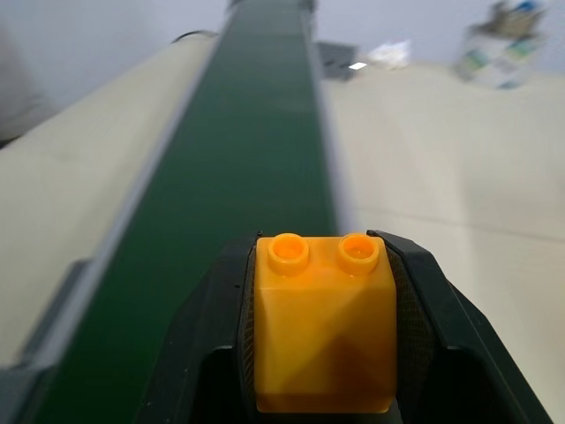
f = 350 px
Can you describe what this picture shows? A black gripper grasps an orange toy block in front of a long dark green conveyor belt on a pale tabletop, with a few blurry items in the background.
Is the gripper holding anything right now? Yes, it is holding an orange toy building block with two round studs showing on top.
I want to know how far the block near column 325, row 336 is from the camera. around 69 millimeters
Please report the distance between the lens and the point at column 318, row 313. around 69 millimeters
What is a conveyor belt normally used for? It is used to carry items from one place to another.
